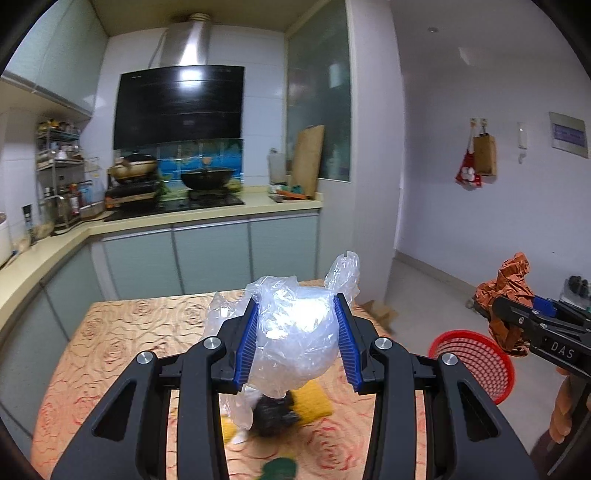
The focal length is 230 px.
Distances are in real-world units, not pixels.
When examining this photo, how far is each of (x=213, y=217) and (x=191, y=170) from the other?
609 millimetres

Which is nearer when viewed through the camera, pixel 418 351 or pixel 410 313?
pixel 418 351

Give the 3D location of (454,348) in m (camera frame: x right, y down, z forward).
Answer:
(0.350, 0.227, 0.371)

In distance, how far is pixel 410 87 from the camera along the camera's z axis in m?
1.765

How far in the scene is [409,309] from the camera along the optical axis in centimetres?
151.7

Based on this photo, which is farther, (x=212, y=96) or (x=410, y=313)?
(x=410, y=313)

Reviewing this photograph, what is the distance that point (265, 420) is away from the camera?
0.621 ft

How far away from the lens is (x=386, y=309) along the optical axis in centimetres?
114.6

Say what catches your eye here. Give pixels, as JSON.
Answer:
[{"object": "crumpled clear plastic bag", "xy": [296, 332]}, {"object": "round red plastic mesh basket", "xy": [477, 360]}]

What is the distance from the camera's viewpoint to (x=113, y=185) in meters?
1.075

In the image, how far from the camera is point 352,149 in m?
0.893

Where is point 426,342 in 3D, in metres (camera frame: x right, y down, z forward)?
(0.823, 0.612, 1.169)

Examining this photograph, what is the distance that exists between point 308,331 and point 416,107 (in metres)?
2.560

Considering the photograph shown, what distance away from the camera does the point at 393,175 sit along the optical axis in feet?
3.278

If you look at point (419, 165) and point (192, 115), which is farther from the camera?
point (419, 165)

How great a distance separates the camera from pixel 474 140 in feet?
4.247

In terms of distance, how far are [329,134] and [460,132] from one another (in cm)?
143.5

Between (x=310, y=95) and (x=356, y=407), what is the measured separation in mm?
1406
